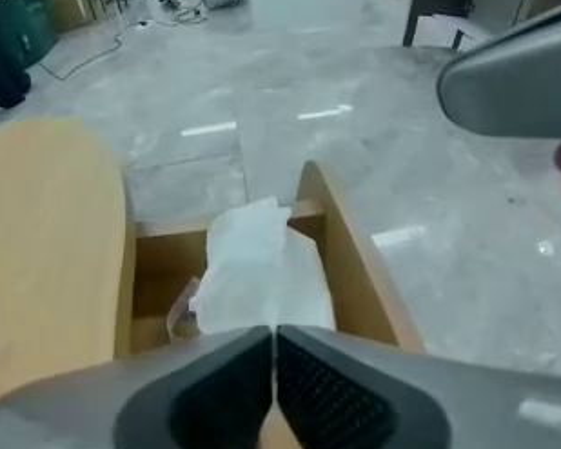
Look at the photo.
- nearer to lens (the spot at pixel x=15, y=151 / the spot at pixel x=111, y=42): The spot at pixel x=15, y=151
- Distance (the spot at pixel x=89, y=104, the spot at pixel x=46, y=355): 1334 mm
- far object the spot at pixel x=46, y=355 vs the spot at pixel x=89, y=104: The spot at pixel x=89, y=104
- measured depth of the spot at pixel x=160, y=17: 1768 mm
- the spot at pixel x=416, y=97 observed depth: 985 mm
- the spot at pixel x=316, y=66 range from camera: 1140 mm
